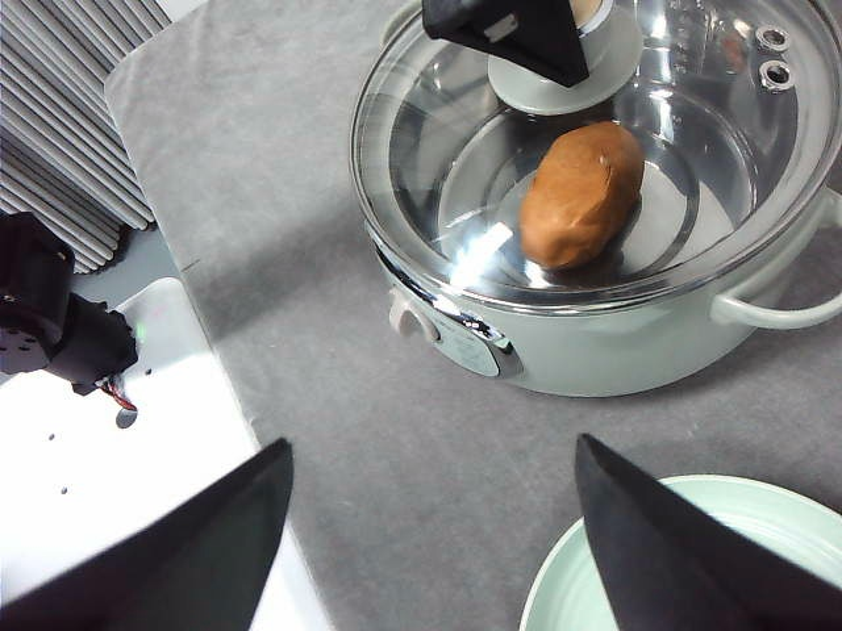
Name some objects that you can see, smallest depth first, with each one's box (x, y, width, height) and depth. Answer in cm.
1. brown bread roll: [520, 122, 123, 146], 31.9 cm
2. light green plate: [520, 475, 322, 156], 32.4 cm

